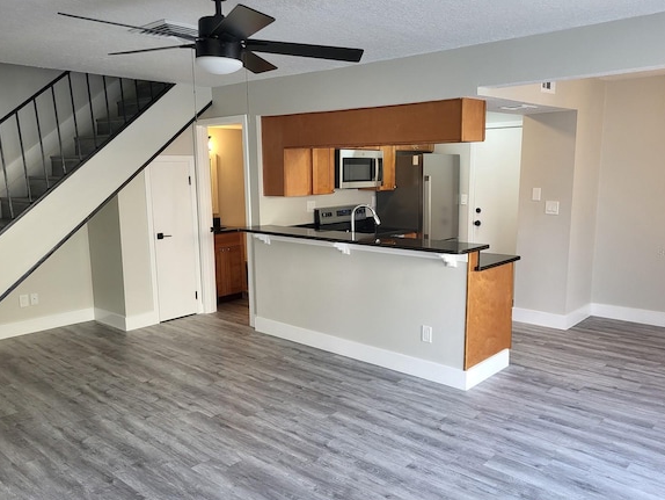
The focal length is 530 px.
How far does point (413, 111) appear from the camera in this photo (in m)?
4.07

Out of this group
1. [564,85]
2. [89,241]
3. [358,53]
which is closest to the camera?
[358,53]

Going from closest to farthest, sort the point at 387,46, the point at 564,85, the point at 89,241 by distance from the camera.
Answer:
the point at 387,46 < the point at 564,85 < the point at 89,241

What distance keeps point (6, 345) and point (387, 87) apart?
4.34 metres

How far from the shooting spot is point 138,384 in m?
4.12

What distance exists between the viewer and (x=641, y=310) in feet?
18.0

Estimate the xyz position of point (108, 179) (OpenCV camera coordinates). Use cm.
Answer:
(-198, -62, 466)

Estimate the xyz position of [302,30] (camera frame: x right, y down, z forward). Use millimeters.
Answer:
(-183, -1357, 3276)

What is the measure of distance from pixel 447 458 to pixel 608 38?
2591 mm

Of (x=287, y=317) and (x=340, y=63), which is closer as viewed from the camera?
(x=340, y=63)

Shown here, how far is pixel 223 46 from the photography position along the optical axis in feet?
7.60

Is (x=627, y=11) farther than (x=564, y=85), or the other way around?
(x=564, y=85)

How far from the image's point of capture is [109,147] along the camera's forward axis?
4.70m

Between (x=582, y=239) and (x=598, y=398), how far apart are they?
2.17 meters

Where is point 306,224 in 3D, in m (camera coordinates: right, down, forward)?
(-0.29, -0.28, 5.89)

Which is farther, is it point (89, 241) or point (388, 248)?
point (89, 241)

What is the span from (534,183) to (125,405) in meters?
4.31

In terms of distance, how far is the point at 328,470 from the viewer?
2907 millimetres

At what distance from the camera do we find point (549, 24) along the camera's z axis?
3142 mm

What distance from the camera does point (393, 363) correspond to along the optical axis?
14.2 ft

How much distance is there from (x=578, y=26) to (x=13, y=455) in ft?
13.8

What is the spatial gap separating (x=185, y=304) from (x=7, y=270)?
2208mm

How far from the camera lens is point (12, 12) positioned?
2.85 m
